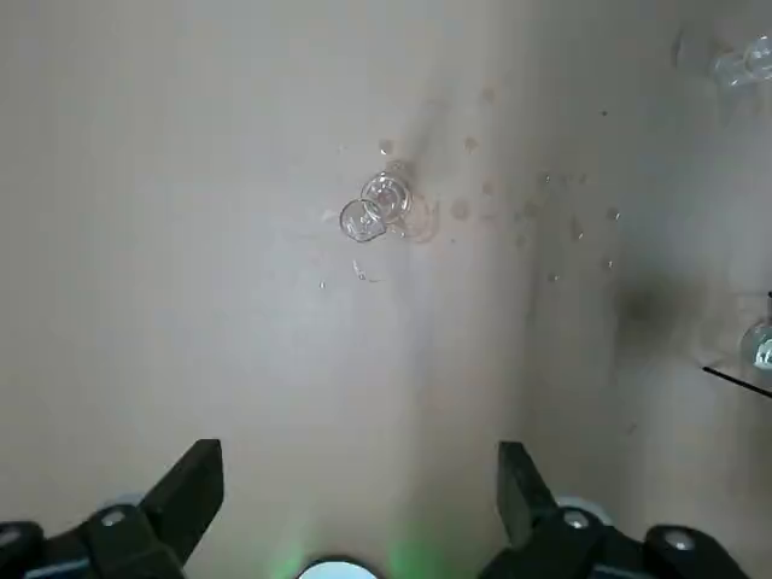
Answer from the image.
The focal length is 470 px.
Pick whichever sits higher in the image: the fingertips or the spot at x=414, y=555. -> the fingertips
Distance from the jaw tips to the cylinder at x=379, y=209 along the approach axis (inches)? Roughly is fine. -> 16
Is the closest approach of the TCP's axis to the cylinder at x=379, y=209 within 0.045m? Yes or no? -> no
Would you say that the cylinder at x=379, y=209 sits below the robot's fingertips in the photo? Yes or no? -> no
